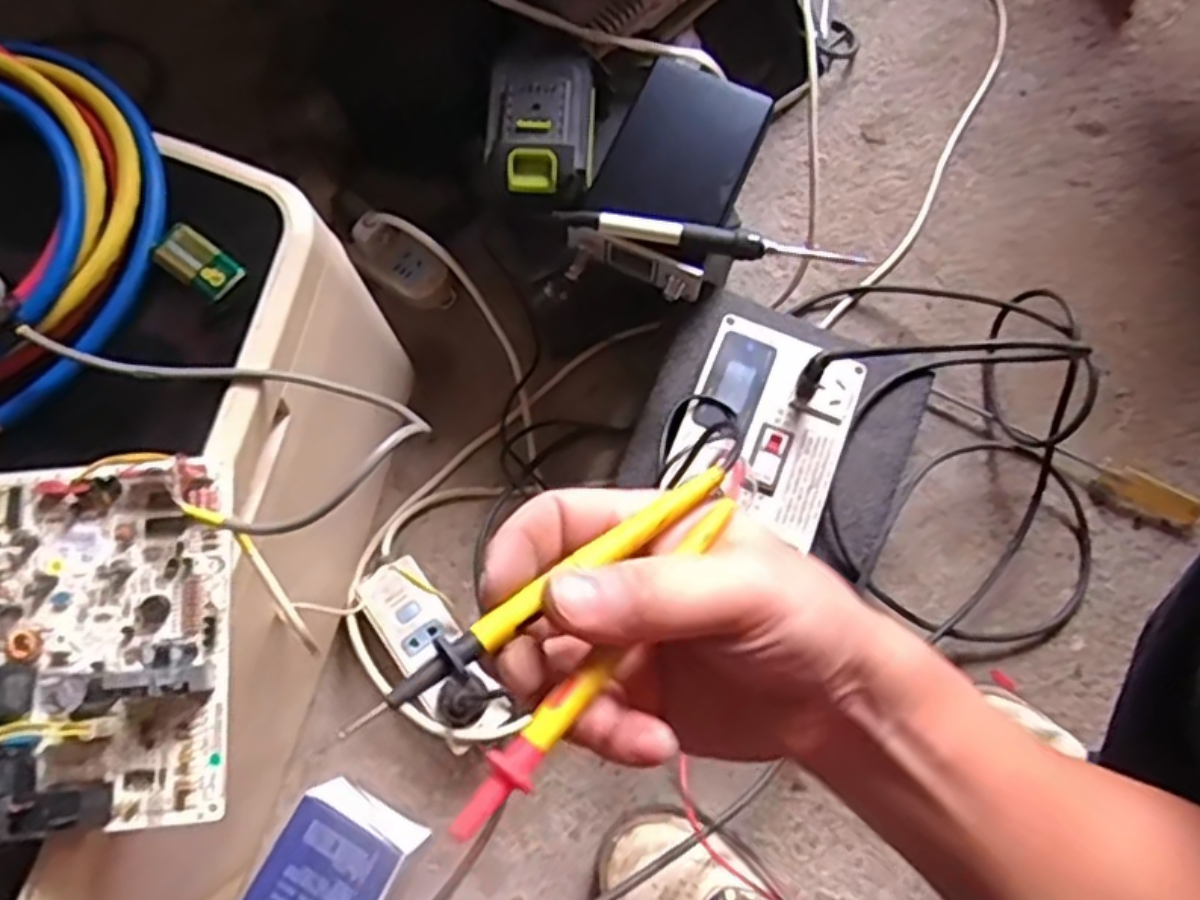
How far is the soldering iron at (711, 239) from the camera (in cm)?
60.0
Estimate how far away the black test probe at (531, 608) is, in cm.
25.5
